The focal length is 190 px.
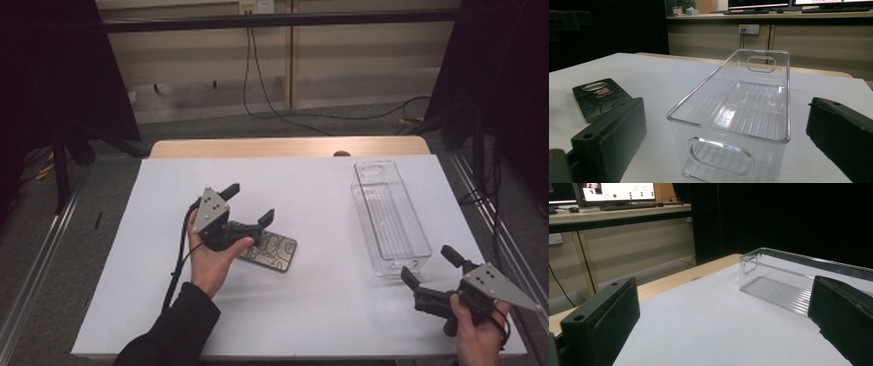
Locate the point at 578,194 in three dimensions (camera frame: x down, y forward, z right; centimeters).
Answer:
(-58.9, 130.1, -97.4)

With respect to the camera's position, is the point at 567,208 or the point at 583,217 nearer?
the point at 583,217

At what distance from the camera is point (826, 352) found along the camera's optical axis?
246 millimetres

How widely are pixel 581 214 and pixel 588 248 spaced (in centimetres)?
22.1

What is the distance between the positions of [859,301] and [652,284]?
1.440 ft

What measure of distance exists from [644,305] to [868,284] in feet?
1.271

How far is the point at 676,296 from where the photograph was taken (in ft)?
1.207

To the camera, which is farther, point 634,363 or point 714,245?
point 714,245

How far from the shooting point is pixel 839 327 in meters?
0.078

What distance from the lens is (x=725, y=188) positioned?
1268 mm

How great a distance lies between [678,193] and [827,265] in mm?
1938

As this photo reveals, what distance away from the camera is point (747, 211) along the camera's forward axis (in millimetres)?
1189

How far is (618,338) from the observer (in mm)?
73

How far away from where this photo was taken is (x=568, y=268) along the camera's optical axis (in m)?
1.136

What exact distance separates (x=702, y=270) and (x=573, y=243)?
1.034 m

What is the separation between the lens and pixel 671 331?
276 millimetres

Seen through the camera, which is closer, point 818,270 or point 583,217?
point 818,270

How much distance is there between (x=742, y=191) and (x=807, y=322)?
106.7cm

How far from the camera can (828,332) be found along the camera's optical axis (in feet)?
0.279

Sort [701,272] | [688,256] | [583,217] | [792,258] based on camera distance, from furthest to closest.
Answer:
[688,256] → [583,217] → [701,272] → [792,258]

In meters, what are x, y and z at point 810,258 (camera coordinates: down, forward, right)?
(-0.032, 0.365, 0.193)

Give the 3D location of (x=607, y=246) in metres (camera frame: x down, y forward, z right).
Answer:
(-0.200, 1.276, -0.735)

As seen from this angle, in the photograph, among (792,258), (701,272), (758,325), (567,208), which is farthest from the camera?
(567,208)
